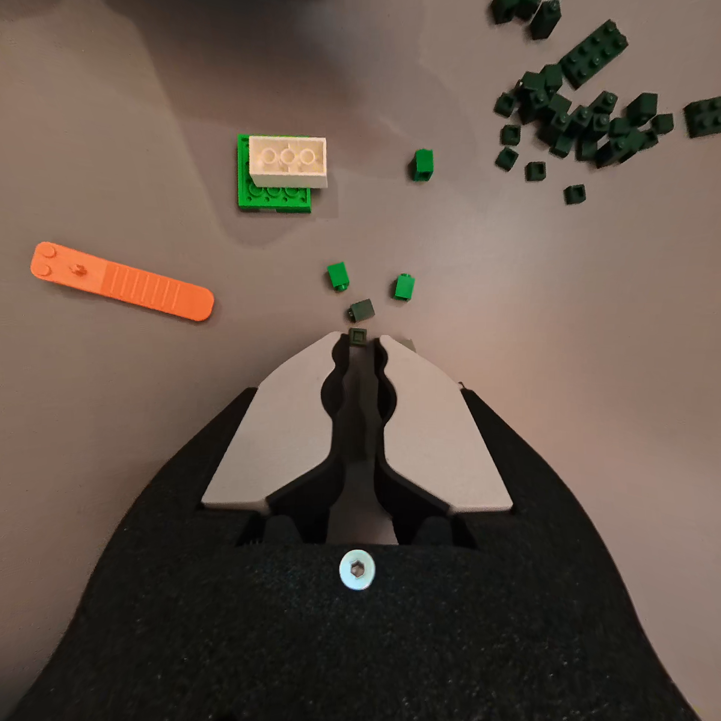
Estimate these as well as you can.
Check whether pixel (67, 691) lies at a greater depth than pixel (593, 147). -> no
So how far away from us is pixel (538, 341) in this picture? Round it. Use a full sentence. -> The camera depth at pixel (538, 341) is 6 in.
How far off is pixel (528, 68) from whoever took this picture? Round it. Use a full sentence. -> Pixel (528, 68) is at a depth of 6 in.
What's the camera depth reading for pixel (485, 31)? Round it. Use a full sentence. -> The estimated depth of pixel (485, 31) from the camera is 6 in.
Depth to pixel (703, 365), please. Round it. Use a full sentence. -> The distance from the camera to pixel (703, 365) is 6 in.
Tell me the distance between pixel (528, 68) and pixel (703, 365). Round it. Use a full sentence. -> Pixel (528, 68) and pixel (703, 365) are 7 in apart.
